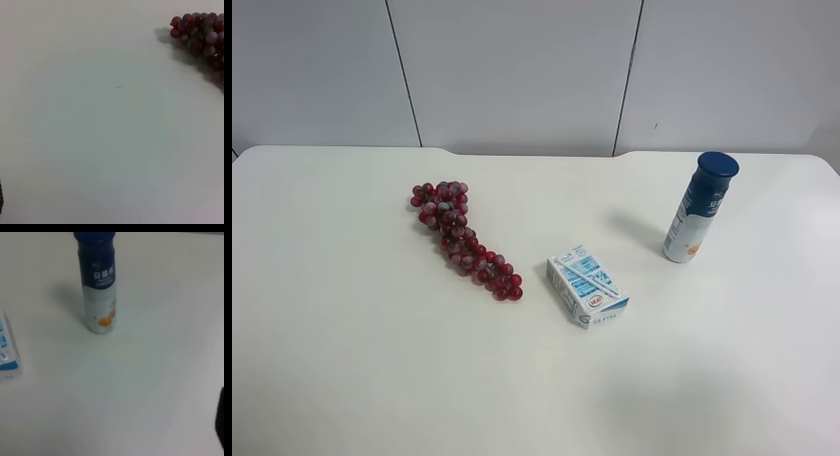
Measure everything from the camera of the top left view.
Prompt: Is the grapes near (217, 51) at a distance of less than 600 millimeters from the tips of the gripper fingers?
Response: Yes.

